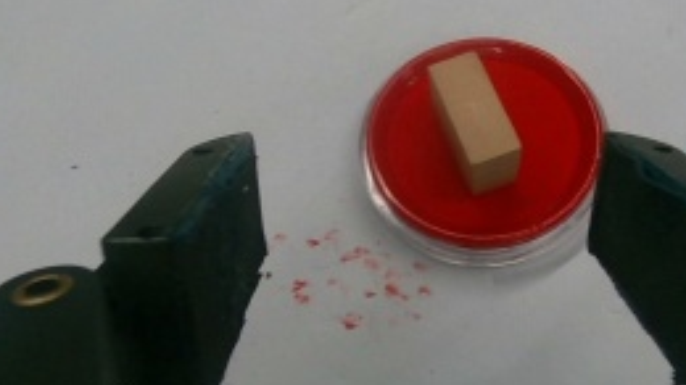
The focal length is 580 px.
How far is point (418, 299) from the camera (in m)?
0.18
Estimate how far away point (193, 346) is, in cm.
7.8
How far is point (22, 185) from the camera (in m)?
0.21
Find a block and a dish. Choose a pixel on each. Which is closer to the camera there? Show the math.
Block: pixel (473, 125), depth ≈ 15.9 cm
Dish: pixel (552, 117), depth ≈ 18.6 cm
Depths: 15.9 < 18.6
Closer to the camera: block
